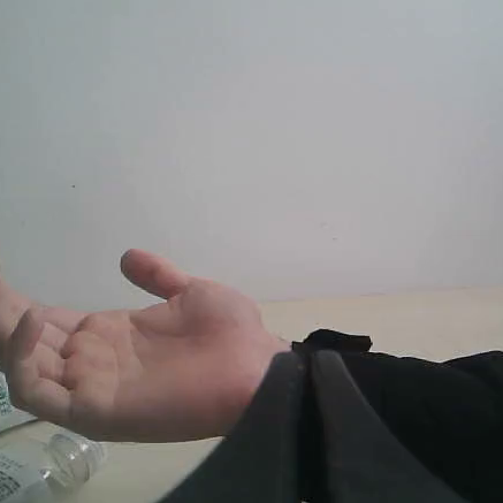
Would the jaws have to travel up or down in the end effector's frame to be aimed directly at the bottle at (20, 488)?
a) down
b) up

a

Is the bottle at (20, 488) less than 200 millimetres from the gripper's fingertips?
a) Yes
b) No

b

